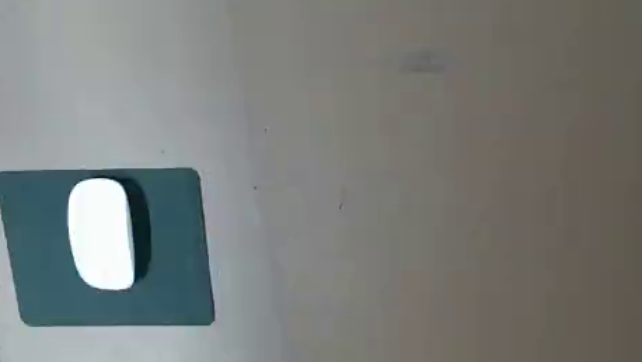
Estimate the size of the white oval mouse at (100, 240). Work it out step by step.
Real size ≈ 11.1 cm
Edges: (96, 178), (104, 289)
Size in the image = √((104 − 96)² + (289 − 178)²) = 111 px
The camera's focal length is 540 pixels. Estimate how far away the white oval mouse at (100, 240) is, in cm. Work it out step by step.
Distance from the camera = focal length × real size / size in the image = 540 × 11.1 / 111 = 54.0 cm
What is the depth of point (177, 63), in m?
0.51
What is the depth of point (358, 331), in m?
0.56
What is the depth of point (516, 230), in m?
0.53
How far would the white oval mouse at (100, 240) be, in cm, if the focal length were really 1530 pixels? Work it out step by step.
Distance from the camera = focal length × real size / size in the image = 1530 × 11.1 / 111 = 153.0 cm
